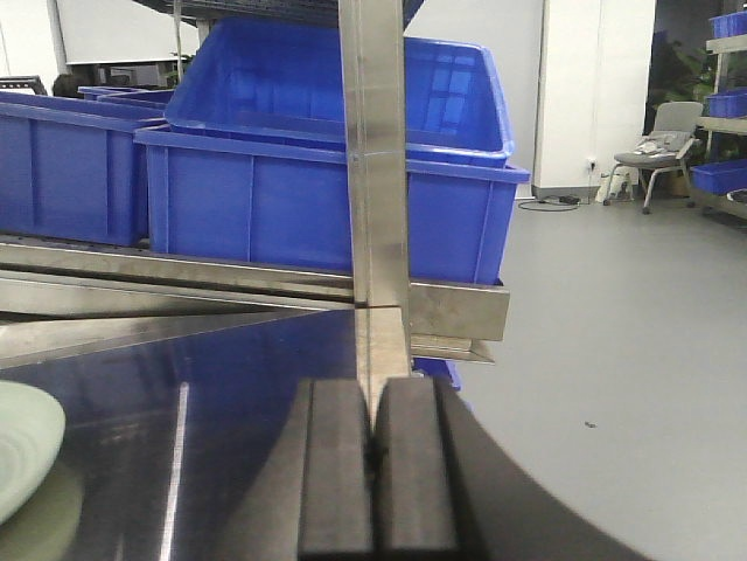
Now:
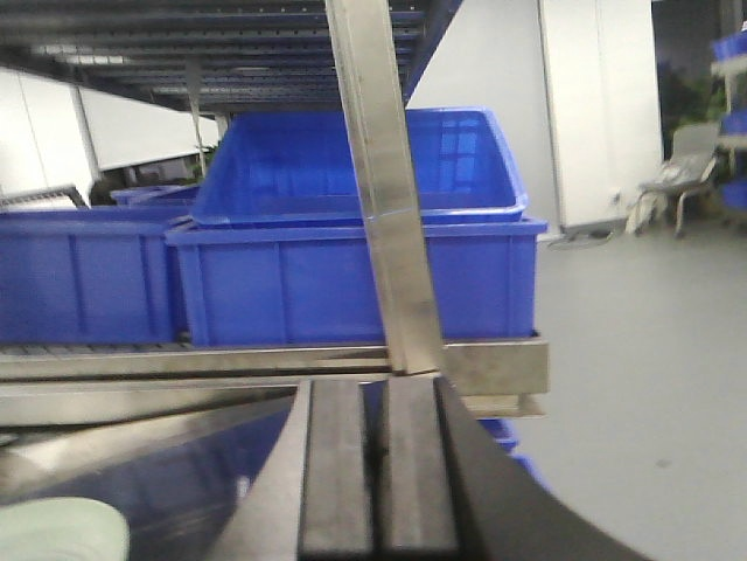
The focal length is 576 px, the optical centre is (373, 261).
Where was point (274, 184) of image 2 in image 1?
[254, 97]
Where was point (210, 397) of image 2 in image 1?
[165, 304]
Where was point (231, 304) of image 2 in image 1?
[197, 214]
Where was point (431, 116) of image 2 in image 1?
[427, 48]
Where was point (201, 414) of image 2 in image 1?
[153, 319]
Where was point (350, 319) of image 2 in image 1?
[318, 246]
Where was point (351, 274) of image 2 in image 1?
[325, 199]
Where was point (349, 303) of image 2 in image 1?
[319, 229]
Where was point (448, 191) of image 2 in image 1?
[434, 129]
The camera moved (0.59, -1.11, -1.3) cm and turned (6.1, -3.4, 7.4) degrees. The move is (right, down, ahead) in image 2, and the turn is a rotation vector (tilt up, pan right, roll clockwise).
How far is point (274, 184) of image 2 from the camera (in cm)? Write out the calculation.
Same point in image 1: (254, 97)
Lens distortion: small
Without the rotation = (254, 97) rotated by (-6.1, 3.4, -7.4) degrees = (276, 177)
Shift in y = 177 − 184 = -7 px, too small to triangulate
Estimated depth ≈ 97.2 cm
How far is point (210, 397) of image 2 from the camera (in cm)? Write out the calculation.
Same point in image 1: (165, 304)
Lens distortion: small
Without the rotation = (165, 304) rotated by (-6.1, 3.4, -7.4) degrees = (211, 389)
Shift in y = 389 − 397 = -8 px, too small to triangulate
Estimated depth ≈ 67.3 cm
